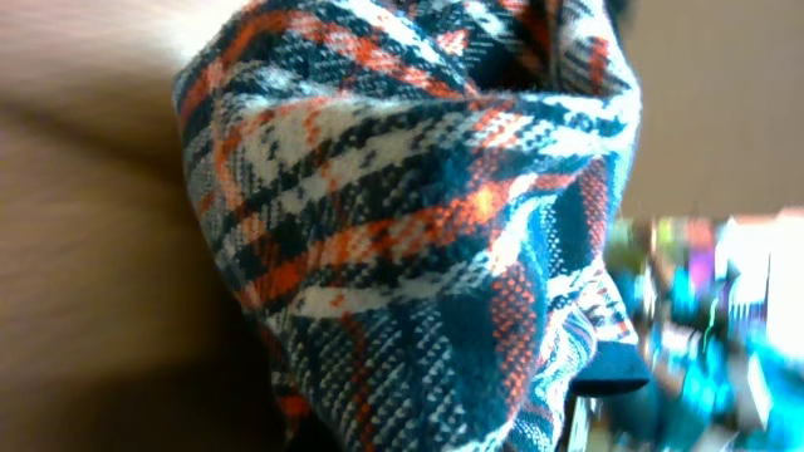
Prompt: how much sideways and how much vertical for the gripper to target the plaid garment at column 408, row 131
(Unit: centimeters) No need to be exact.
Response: right by 0 cm and up by 6 cm

